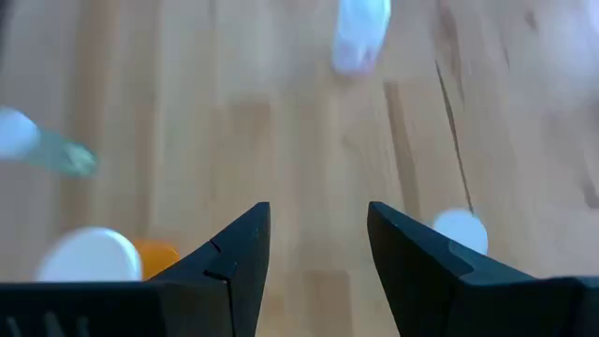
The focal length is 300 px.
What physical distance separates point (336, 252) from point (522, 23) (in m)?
0.235

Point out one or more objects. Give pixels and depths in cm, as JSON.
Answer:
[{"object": "white cap", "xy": [460, 227], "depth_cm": 14.5}]

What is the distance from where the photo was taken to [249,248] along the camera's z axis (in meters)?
0.072

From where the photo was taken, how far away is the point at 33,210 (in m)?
0.217

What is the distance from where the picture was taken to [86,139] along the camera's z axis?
0.757 ft

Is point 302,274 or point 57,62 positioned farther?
point 57,62

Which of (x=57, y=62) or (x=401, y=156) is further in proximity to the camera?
(x=57, y=62)

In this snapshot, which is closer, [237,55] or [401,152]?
[401,152]

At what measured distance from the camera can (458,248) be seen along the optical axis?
0.072 metres

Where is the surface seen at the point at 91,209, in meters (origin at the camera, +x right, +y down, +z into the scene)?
(-0.149, 0.028, 0.216)

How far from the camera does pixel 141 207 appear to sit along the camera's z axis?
215mm

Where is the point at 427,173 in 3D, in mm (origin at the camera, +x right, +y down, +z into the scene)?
(89, 3, 213)

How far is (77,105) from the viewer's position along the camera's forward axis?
23.9 cm

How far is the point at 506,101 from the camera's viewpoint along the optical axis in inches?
8.85

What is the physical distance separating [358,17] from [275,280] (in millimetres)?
177

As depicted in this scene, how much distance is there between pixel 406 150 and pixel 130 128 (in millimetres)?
207

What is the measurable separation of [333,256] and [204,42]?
0.196 m

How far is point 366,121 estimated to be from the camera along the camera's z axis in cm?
22.5
